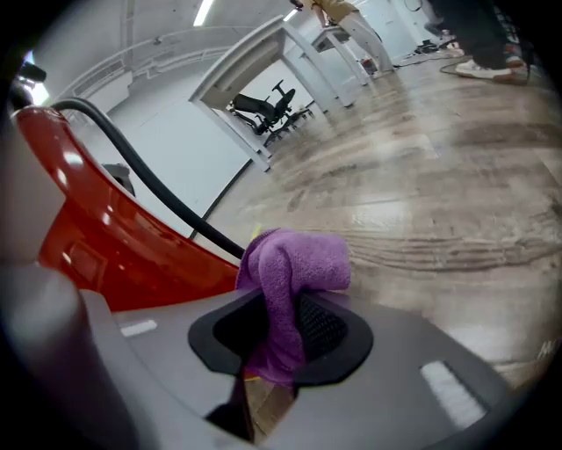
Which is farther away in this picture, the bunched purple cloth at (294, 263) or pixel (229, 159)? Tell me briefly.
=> I'd go with pixel (229, 159).
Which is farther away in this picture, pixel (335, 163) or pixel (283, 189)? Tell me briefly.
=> I'd go with pixel (283, 189).
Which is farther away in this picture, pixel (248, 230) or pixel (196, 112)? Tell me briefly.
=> I'd go with pixel (196, 112).
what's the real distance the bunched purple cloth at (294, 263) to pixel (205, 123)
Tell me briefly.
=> approx 3.17 m
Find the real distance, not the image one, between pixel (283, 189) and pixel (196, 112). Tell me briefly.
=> 3.01 m or so.
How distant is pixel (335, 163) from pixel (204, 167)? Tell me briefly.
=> Looks like 2.49 m.
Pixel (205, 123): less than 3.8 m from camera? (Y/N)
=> Y
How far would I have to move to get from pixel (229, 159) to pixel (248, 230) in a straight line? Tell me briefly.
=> Best guess: 2.46 m.
